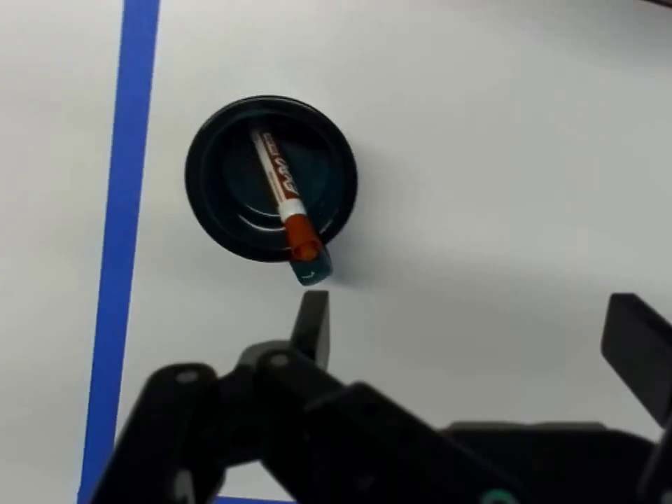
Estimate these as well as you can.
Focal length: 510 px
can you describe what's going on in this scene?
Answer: a dark mug sits on a white surface with a marker resting inside it, cap end leaning over the rim. blue tape runs down the left side, and there's a bit more along the bottom. black gripper parts show at the bottom and right of the view.
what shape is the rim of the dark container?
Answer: round, like a circle
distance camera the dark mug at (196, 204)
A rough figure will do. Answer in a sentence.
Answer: I'd estimate 32 centimetres.
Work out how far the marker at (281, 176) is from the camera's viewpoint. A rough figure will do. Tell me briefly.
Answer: Depth: 34 centimetres.
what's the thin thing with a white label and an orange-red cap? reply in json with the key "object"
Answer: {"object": "marker"}
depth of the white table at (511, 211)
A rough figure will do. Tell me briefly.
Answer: Looks like 43 centimetres.
